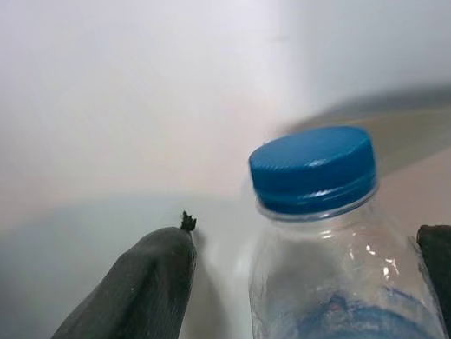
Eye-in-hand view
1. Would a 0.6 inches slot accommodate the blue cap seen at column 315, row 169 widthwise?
no
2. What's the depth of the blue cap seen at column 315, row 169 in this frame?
0.070 metres
